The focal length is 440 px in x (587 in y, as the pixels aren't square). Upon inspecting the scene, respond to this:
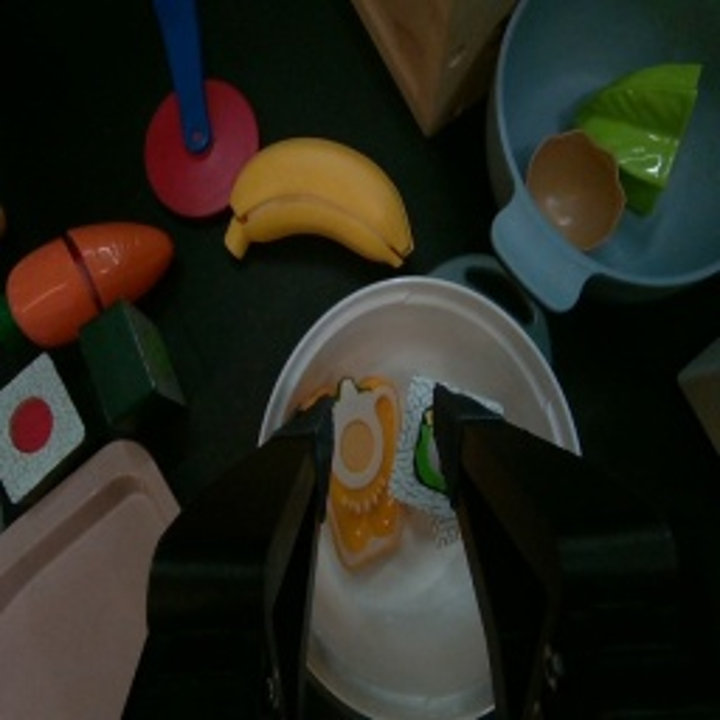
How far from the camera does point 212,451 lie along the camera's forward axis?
0.220m

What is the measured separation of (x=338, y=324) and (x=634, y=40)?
0.194 metres

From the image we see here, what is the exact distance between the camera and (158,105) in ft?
0.820

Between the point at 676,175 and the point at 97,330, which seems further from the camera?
the point at 676,175

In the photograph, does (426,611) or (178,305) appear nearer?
(426,611)

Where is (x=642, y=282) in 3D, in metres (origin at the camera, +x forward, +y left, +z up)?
(0.176, -0.114, 0.024)

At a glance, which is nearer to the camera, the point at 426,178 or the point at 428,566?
the point at 428,566

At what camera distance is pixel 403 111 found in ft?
0.816

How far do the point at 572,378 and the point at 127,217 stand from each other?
245 mm

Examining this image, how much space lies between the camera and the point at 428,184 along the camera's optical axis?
0.788ft

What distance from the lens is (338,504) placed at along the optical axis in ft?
0.590

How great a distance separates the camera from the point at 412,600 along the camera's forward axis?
0.196m

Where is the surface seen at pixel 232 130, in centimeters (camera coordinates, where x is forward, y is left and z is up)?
(23.8, 6.9, 9.4)

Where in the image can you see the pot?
(395, 620)

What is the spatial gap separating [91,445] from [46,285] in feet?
0.200

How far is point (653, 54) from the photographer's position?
0.734 ft

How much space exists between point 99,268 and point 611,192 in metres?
0.247

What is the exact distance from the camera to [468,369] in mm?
199
